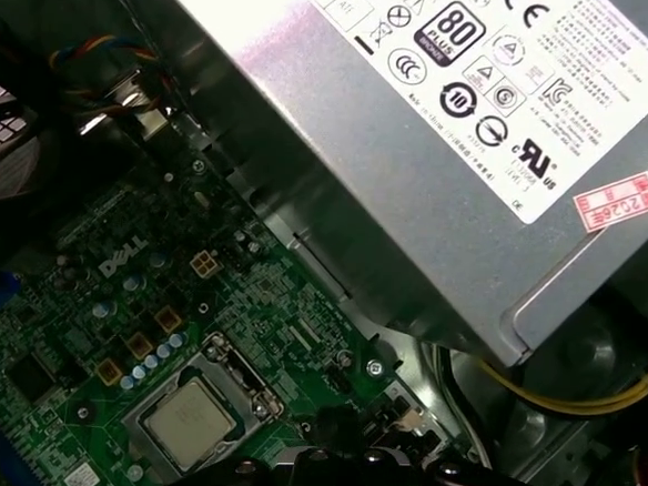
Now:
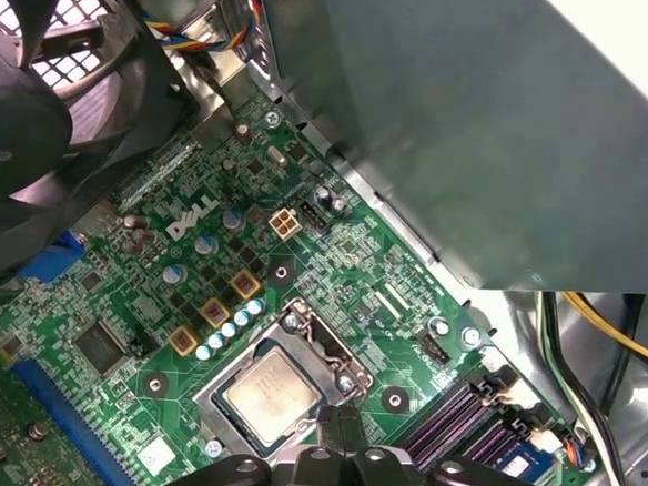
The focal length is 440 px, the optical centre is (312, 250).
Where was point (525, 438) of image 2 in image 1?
[417, 463]
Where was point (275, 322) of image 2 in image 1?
[197, 352]
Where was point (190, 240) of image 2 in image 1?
[120, 277]
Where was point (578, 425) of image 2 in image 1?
[471, 450]
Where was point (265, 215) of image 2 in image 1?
[189, 256]
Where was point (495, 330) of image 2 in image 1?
[401, 361]
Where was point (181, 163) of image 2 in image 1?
[114, 206]
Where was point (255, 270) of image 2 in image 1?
[180, 305]
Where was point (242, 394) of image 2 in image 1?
[162, 421]
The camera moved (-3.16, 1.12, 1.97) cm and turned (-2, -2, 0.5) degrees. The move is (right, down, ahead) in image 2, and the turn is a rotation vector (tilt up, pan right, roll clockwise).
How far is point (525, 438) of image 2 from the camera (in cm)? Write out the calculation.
In image 1: (417, 463)
Lens distortion: small
Without the rotation = (417, 463) rotated by (2, 2, -0.5) degrees = (433, 445)
Shift in x = 433 − 525 = -92 px
Pixels from centre = 433 − 312 = 121 px
Depth = (focal length × move right − pixels from centre × move ahead) / shift = (440 × (-3.16) − 121 × 1.97) / (-92) = (-1390.4 − 238.37) / (-92) = -1628.77 / (-92) = 17.7 cm
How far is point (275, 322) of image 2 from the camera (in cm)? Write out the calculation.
In image 1: (197, 352)
Lens distortion: small
Without the rotation = (197, 352) rotated by (2, 2, -0.5) degrees = (215, 336)
Shift in x = 215 − 275 = -60 px
Pixels from centre = 215 − 312 = -97 px
Depth = (focal length × move right − pixels from centre × move ahead) / shift = (440 × (-3.16) − (-97) × 1.97) / (-60) = (-1390.4 − (-191.09)) / (-60) = -1199.31 / (-60) = 20.0 cm
